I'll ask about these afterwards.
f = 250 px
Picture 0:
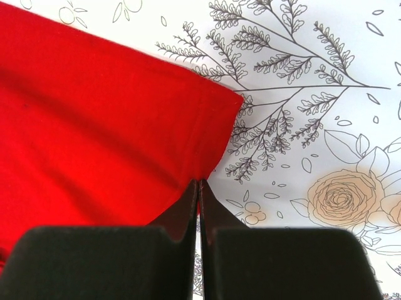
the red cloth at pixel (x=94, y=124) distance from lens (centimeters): 14.6
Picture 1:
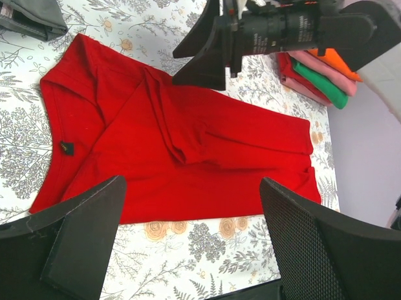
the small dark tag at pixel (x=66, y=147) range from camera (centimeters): 29.3
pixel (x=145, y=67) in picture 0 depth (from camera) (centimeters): 12.7
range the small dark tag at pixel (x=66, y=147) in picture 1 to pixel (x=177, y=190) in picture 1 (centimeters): 16.8
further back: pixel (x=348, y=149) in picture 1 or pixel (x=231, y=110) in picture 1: pixel (x=348, y=149) in picture 1
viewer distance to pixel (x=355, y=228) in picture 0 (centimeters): 14.6
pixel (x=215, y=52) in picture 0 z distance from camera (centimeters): 11.9
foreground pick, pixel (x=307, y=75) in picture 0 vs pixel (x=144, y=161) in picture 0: pixel (x=307, y=75) in picture 0
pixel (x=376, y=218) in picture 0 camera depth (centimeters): 14.1
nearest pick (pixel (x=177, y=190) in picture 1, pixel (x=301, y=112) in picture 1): pixel (x=177, y=190) in picture 1
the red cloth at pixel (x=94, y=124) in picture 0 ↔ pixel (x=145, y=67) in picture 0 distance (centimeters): 4.8
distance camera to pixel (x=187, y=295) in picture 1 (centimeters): 37.3
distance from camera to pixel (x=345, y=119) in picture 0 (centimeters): 12.1
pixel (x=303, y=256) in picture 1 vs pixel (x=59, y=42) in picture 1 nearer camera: pixel (x=303, y=256) in picture 1
